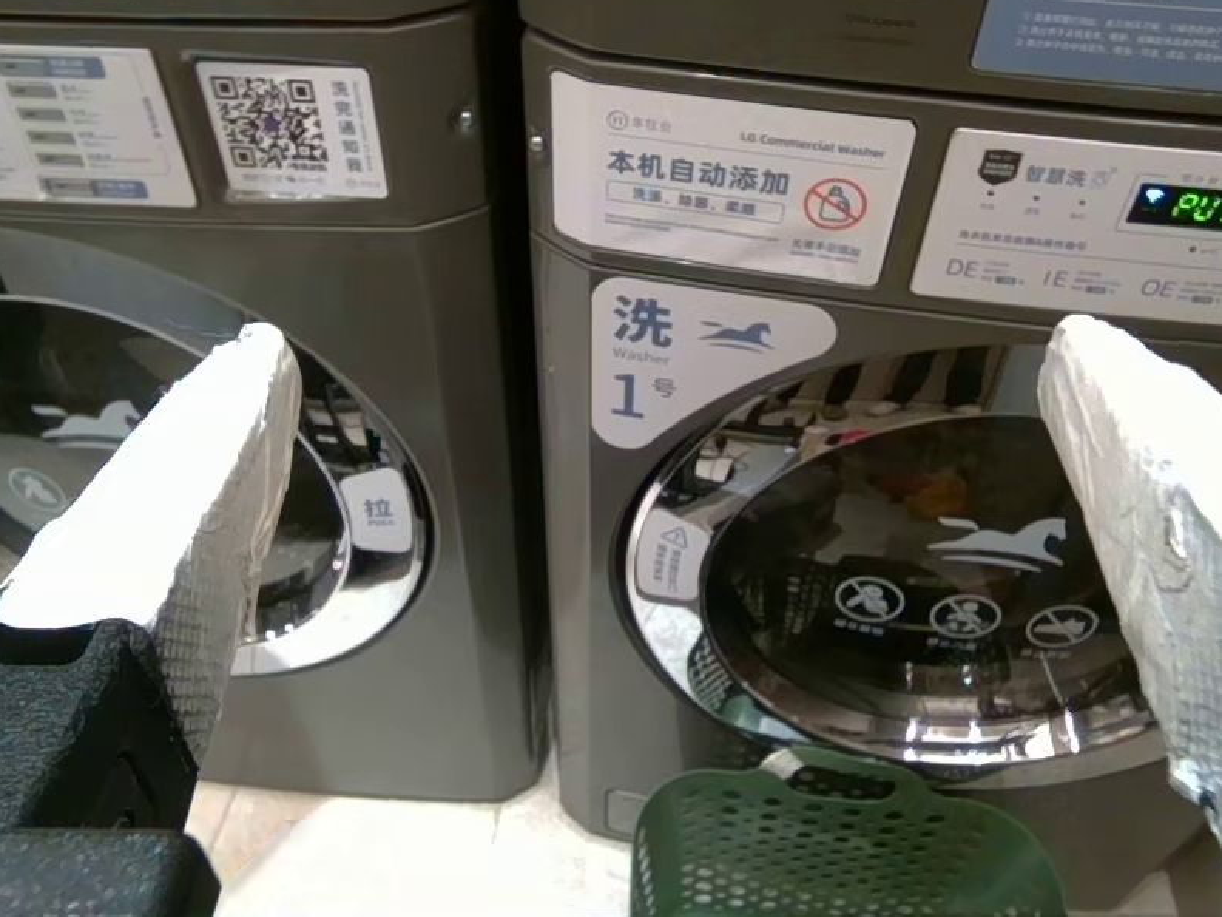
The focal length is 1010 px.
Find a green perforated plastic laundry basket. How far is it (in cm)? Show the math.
Location: (840, 842)
Opposite edges: (634, 835), (1036, 835)
Size in the image = 1036 - 634 = 402 px
Actual size: about 36.7 cm
Distance from the camera = focal length * actual size / size in the image = 1010 * 36.7 / 402 = 92.2 cm
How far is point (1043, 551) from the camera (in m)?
0.74
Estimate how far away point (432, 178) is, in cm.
61.8
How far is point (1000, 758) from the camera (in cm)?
86.5
